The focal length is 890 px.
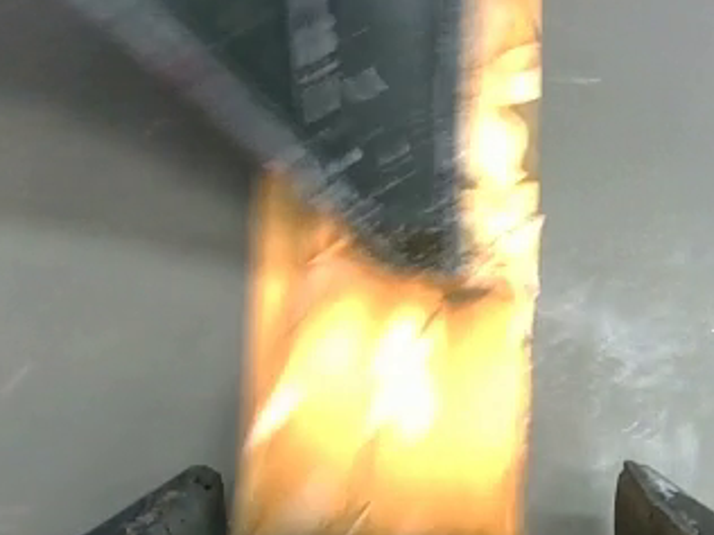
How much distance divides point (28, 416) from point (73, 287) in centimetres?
2.5

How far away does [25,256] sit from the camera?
0.167 metres

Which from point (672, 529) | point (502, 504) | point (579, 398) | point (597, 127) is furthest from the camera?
point (597, 127)

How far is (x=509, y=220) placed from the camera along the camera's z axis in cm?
16.2

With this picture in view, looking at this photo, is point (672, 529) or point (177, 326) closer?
point (672, 529)

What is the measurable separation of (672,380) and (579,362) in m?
0.018

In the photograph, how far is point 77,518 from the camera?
149mm

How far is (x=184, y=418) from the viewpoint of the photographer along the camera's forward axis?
156 millimetres

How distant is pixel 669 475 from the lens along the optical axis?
15.6 cm

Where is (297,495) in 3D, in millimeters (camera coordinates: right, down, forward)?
(-10, 36, 138)

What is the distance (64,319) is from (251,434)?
45mm

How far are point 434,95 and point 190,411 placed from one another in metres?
0.069

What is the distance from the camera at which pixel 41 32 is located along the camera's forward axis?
0.186m

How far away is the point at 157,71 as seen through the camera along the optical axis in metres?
0.184

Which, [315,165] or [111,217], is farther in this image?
[111,217]

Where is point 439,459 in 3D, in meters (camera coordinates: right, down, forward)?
(0.013, 0.031, 0.139)

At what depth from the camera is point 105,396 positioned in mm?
158

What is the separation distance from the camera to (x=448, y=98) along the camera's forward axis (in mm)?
145

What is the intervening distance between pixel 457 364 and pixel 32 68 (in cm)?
10.4

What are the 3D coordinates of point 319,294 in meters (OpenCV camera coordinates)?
(-0.006, 0.005, 0.151)

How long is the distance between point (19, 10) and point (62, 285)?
0.200 feet

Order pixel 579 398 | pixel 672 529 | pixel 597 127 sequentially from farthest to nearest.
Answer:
pixel 597 127, pixel 579 398, pixel 672 529
